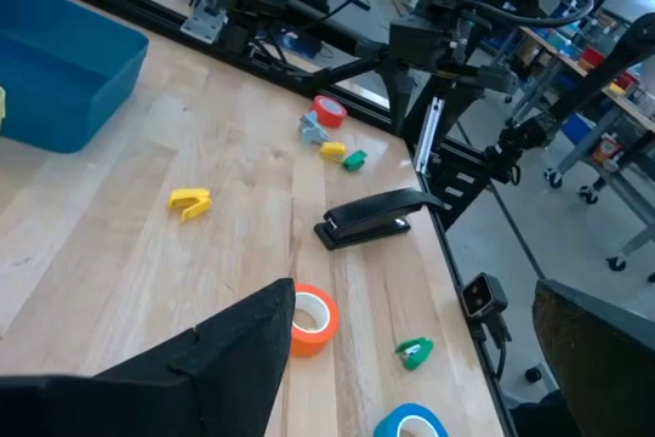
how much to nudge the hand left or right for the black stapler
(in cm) 2.0 cm to the left.
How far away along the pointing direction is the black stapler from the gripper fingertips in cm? 34.5 cm.
